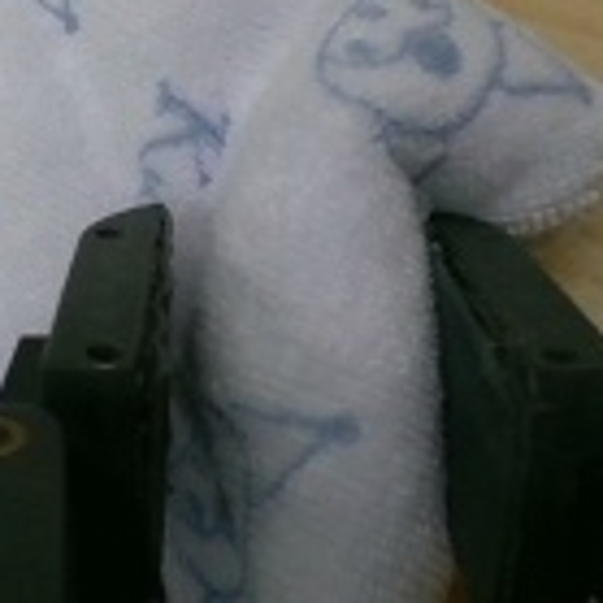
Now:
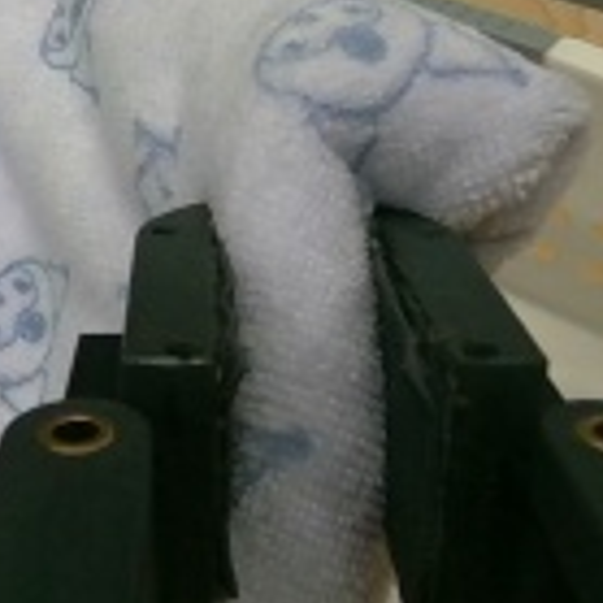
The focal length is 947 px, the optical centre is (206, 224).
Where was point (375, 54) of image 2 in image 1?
moved
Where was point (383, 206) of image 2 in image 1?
moved
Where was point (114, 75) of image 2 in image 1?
moved
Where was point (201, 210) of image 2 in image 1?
moved
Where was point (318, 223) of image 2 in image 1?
moved
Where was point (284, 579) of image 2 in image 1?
moved
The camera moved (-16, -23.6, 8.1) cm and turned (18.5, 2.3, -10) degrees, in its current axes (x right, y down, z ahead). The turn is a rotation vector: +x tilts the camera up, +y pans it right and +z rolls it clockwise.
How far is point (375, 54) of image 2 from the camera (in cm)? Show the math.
Match in image 1: it moved, so can't triangulate
Depth by eye: about 9.6 cm
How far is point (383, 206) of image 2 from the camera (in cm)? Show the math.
Match in image 1: it moved, so can't triangulate
Depth by eye: about 10.3 cm
